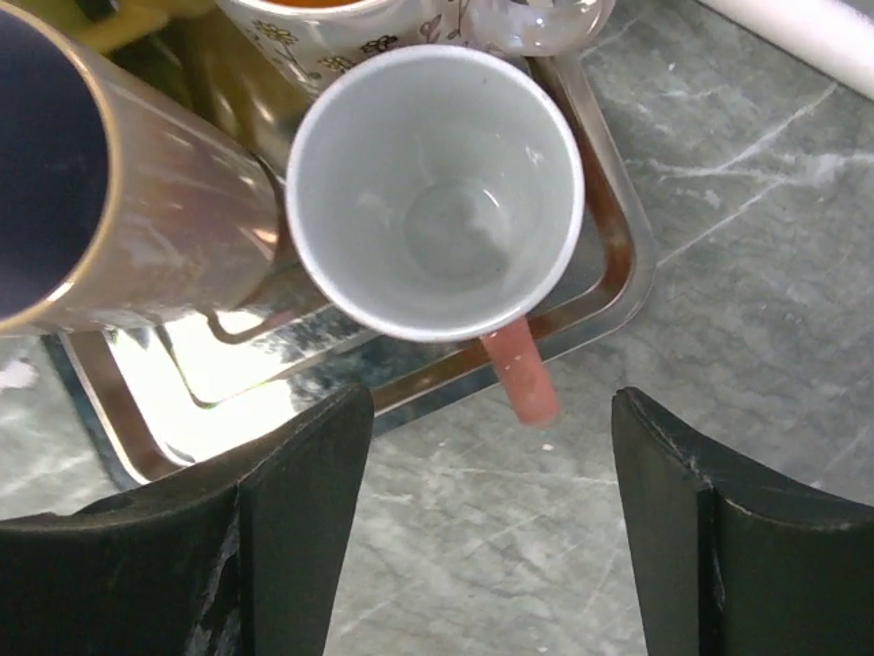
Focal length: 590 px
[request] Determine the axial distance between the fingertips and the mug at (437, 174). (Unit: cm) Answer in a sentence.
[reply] The along-axis distance from the fingertips to the mug at (437, 174) works out to 12.6 cm.
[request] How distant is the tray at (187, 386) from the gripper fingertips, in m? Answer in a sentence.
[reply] The gap between the jaw tips and the tray at (187, 386) is about 0.181 m.
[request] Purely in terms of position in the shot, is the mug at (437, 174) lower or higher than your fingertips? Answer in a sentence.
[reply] The mug at (437, 174) is higher in the shot.
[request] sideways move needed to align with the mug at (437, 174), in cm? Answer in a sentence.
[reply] Measured sideways from the fingers, the position of the mug at (437, 174) is 2.7 cm to the left.
